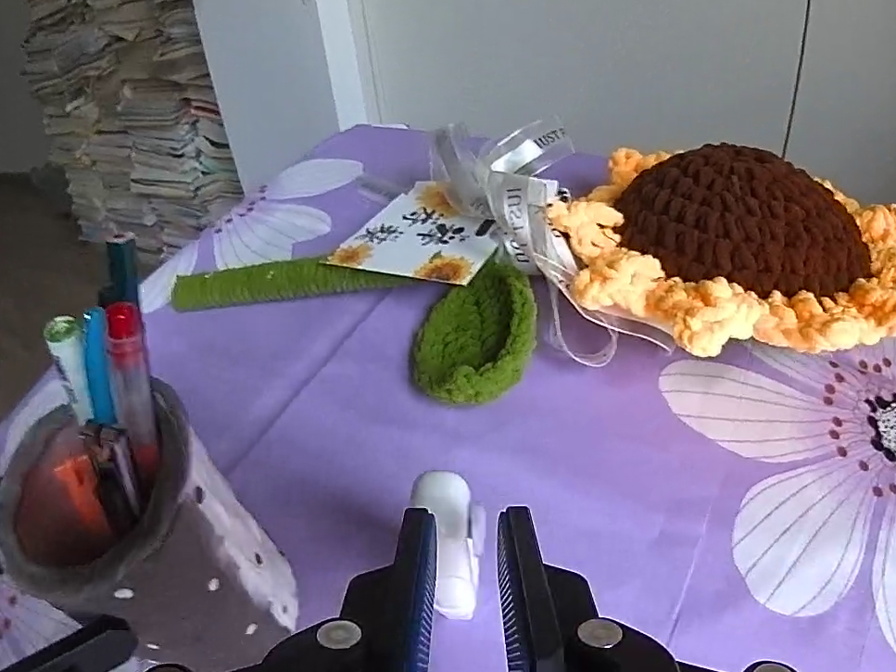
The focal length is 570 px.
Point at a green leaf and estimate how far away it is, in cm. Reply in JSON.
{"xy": [474, 347], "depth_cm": 26.7}
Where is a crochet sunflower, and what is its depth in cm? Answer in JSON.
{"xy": [738, 245], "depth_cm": 22.5}
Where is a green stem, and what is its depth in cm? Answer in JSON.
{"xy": [257, 286], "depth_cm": 31.7}
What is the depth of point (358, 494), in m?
0.235
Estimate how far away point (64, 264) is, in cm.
140.0
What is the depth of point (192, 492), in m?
0.129
